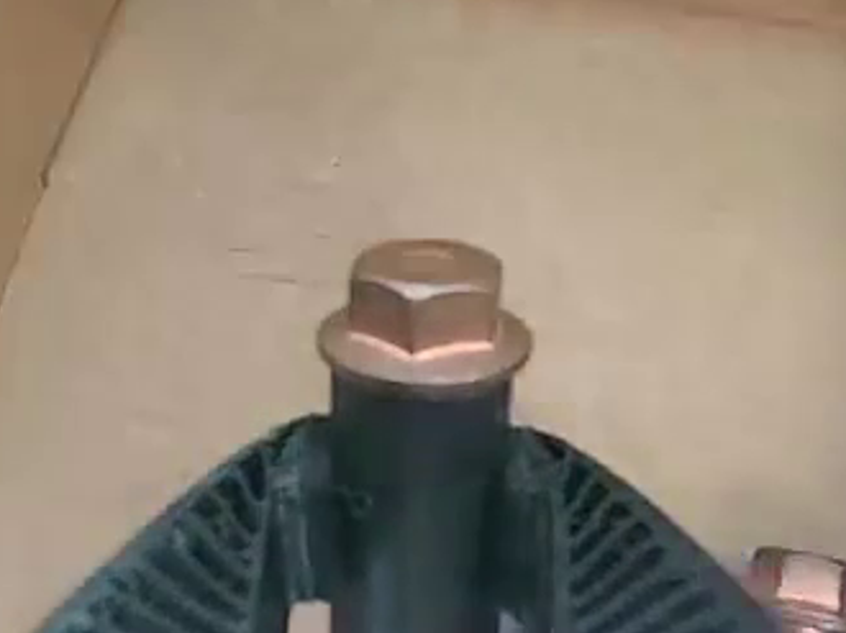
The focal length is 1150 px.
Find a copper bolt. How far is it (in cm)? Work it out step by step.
Location: (426, 311)
Edge pixels: (346, 298), (532, 337)
Span in pixels = sqrt((532 - 346)**2 + (337 - 298)**2) = 190 px
Actual span ~ 1.9 cm
Distance from the camera = focal length * actual span / span in pixels = 1150 * 1.9 / 190 = 11.5 cm
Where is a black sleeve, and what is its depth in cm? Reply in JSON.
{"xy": [411, 559], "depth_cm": 11.8}
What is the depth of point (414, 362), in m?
0.112
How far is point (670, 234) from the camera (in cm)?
20.1
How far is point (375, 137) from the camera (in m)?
0.214
